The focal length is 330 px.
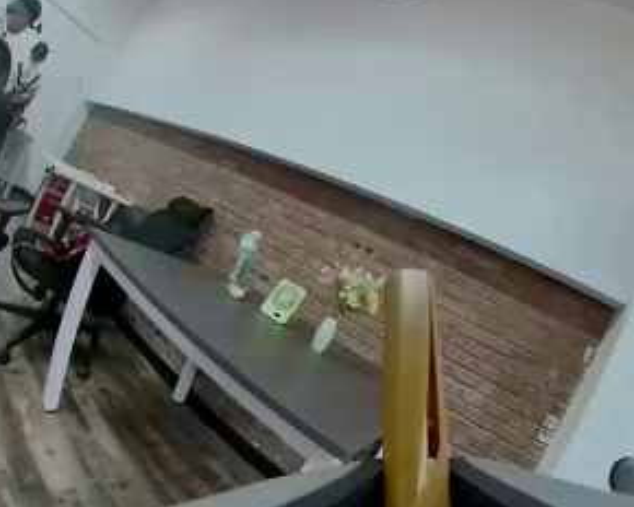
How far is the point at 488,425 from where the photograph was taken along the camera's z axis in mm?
1048

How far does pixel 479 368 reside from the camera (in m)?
1.14

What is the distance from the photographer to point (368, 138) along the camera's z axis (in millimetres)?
1608

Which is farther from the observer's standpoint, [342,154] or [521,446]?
[342,154]

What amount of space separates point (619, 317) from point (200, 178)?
255.7 cm

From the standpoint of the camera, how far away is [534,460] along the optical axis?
912 mm

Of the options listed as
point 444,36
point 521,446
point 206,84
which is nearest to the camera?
point 521,446

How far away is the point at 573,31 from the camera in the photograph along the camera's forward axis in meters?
1.27

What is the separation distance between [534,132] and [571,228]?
489 mm

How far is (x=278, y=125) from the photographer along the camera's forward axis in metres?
1.95

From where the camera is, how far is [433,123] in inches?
57.51

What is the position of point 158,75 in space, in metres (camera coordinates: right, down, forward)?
(-1.581, -1.695, 3.095)

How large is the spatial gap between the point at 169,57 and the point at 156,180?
140.5 cm

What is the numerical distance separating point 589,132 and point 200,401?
7.777 ft

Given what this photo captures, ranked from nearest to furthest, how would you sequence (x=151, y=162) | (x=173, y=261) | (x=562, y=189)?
(x=562, y=189) < (x=173, y=261) < (x=151, y=162)

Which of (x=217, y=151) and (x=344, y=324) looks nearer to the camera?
(x=344, y=324)

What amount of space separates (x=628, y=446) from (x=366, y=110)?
1.89 m

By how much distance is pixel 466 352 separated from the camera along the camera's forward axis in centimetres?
118.6

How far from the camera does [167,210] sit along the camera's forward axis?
2189mm

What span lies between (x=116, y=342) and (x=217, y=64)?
2.13 metres

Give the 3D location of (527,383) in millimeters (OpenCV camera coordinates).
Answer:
(794, 502, 1023)

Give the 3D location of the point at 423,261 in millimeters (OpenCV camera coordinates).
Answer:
(462, 28, 1409)

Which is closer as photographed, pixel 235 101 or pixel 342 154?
pixel 342 154
